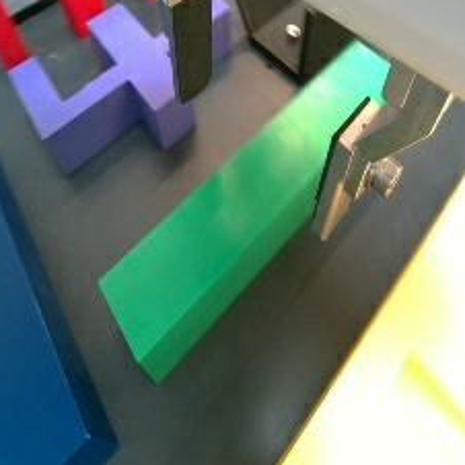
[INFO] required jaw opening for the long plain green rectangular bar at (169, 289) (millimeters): 51
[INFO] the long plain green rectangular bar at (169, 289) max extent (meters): 0.196
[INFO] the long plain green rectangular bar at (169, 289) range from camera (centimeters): 14.9
